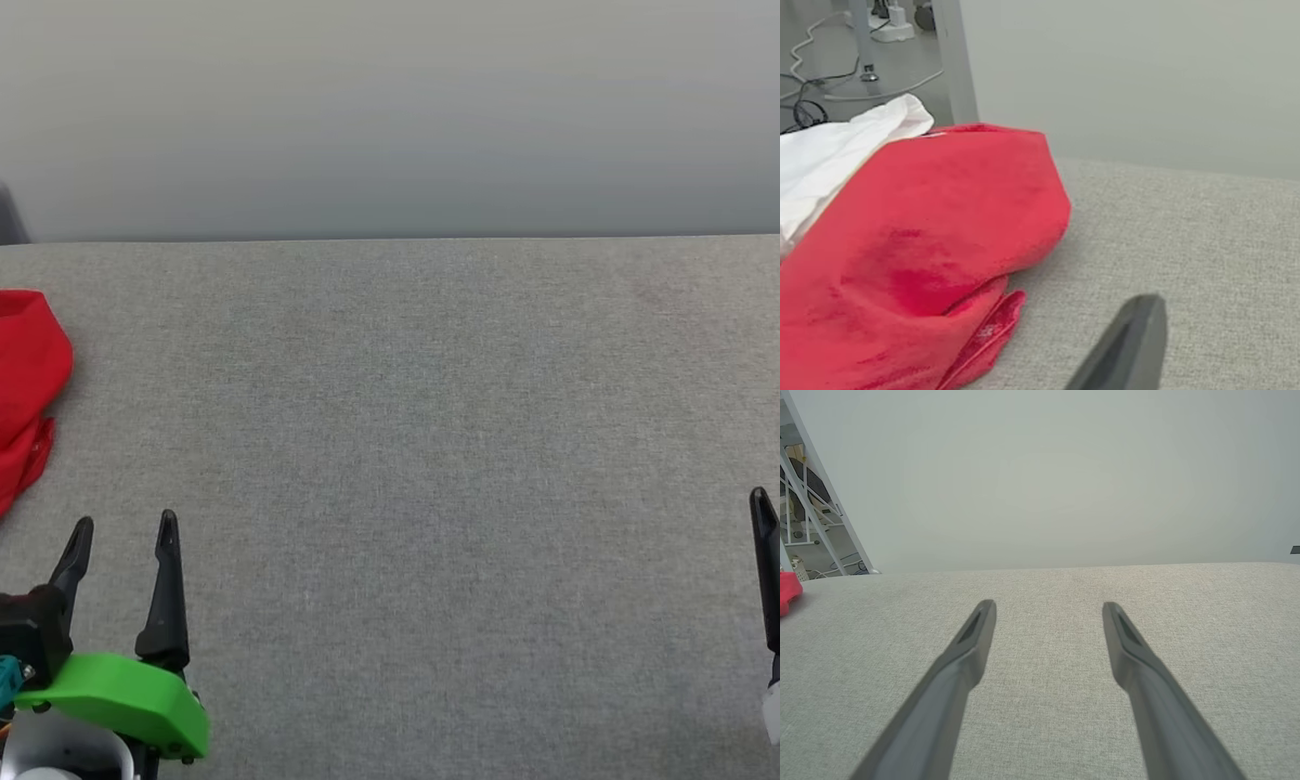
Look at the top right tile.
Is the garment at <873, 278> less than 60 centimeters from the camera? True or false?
True
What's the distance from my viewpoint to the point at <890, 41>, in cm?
Roughly 196.8 centimeters from the viewpoint.
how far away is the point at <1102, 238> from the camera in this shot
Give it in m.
0.368 meters.
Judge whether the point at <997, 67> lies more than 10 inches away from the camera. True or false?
True
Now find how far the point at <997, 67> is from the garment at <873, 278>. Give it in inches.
They're about 19.7 inches apart.
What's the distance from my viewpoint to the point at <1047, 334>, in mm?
It's about 302 millimeters away.
